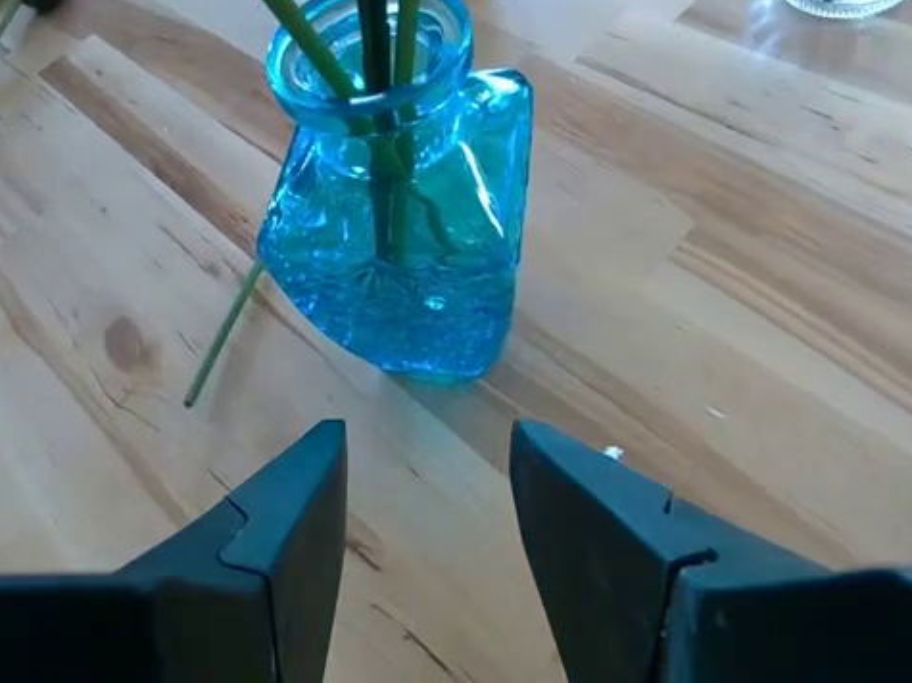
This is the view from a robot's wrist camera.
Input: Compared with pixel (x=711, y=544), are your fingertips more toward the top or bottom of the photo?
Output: top
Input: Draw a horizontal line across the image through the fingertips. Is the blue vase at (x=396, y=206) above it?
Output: yes
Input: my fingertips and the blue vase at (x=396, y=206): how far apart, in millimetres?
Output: approx 68 millimetres
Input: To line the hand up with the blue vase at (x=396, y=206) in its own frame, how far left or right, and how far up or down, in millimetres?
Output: 6 millimetres to the left, 32 millimetres up
